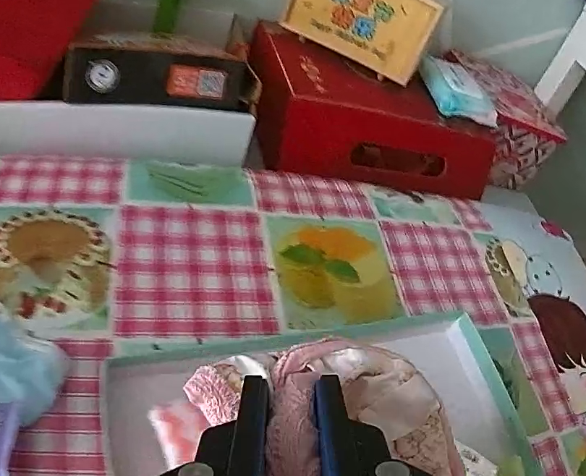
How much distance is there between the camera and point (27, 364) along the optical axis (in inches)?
9.16

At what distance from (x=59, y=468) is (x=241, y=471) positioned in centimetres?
21.3

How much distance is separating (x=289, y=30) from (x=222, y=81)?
0.840ft

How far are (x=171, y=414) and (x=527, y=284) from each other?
0.414 metres

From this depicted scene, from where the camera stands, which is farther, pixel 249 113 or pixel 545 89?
pixel 545 89

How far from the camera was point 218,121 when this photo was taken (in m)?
0.440

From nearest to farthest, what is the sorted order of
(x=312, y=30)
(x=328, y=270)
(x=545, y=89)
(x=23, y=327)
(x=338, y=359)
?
(x=338, y=359), (x=23, y=327), (x=328, y=270), (x=312, y=30), (x=545, y=89)

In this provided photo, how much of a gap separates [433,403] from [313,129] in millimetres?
428

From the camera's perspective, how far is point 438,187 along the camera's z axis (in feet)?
1.995

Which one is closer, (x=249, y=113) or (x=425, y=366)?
(x=425, y=366)

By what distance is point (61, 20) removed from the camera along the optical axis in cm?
39.2

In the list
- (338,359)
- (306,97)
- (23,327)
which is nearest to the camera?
(338,359)

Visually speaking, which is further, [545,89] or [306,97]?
[545,89]

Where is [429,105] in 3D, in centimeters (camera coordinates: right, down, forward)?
(19.4, -19.1, 59.6)

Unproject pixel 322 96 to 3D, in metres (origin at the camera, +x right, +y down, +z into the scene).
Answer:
(0.035, -0.168, 0.510)

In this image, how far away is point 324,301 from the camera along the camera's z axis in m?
0.362

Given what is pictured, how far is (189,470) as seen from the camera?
7.6 centimetres

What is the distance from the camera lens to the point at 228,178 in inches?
16.51

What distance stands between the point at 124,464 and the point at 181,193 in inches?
9.33

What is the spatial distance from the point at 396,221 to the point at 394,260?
55mm

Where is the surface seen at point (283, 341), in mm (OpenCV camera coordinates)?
(-7, 70, 296)

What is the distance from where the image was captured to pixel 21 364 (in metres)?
0.231

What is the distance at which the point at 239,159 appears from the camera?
47.5cm
